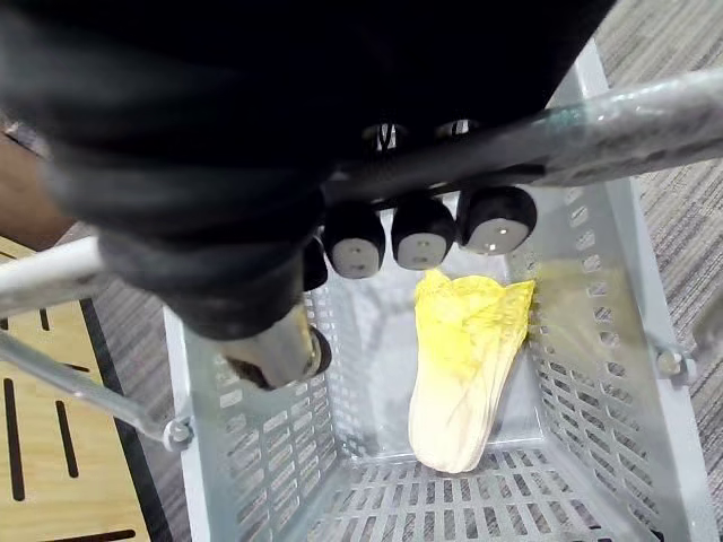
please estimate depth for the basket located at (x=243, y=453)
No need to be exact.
23 cm.

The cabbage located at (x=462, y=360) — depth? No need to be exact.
31 cm.

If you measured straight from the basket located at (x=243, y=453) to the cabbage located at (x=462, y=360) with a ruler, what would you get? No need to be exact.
19 cm.

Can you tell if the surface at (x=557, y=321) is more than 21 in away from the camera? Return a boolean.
False

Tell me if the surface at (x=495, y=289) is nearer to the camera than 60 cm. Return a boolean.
True

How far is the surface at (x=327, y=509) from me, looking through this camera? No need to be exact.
27 cm.

